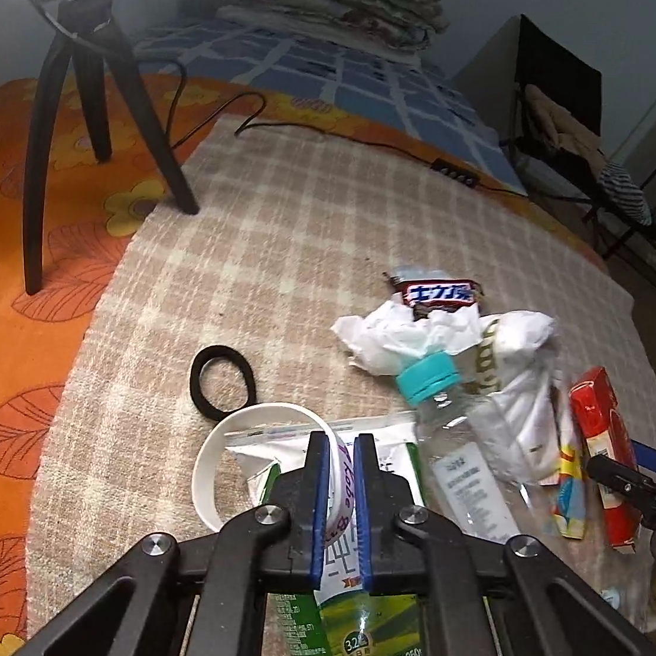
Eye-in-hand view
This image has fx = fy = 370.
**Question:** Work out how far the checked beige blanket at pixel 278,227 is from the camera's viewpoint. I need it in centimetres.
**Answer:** Approx. 25.6 centimetres

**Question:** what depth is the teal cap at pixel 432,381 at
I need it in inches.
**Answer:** Approx. 7.2 inches

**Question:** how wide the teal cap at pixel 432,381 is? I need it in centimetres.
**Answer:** Approx. 2.0 centimetres

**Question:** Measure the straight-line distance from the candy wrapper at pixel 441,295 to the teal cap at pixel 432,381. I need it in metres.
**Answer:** Approx. 0.093 metres

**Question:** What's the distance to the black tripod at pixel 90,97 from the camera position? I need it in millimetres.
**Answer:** Approx. 164 millimetres

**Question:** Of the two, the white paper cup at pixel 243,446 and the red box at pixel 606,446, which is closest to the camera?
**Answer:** The white paper cup

